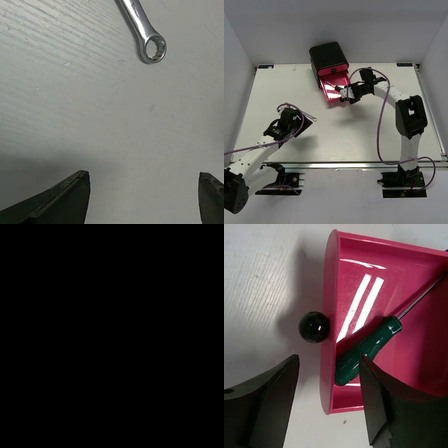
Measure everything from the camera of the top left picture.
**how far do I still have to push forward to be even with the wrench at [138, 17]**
4.9 in or so.

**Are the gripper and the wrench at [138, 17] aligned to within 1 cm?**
nope

